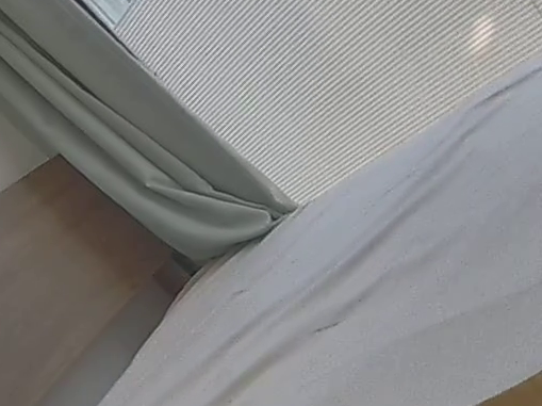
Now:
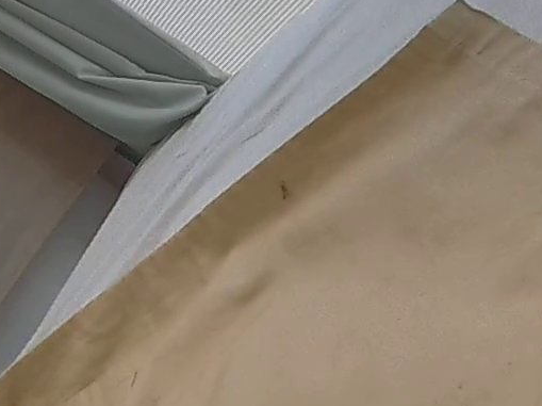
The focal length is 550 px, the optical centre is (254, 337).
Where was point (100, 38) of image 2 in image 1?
[173, 149]
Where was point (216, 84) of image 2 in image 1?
[281, 213]
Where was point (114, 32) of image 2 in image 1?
[188, 145]
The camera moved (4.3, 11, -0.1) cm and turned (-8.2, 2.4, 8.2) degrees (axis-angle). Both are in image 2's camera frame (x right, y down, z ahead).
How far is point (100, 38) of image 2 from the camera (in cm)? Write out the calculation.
Match in image 1: (173, 149)
Lens distortion: too large to triangulate
Depth by eye: about 109.2 cm
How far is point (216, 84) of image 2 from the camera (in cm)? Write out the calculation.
Match in image 1: (281, 213)
Lens distortion: too large to triangulate
Depth by eye: about 117.7 cm
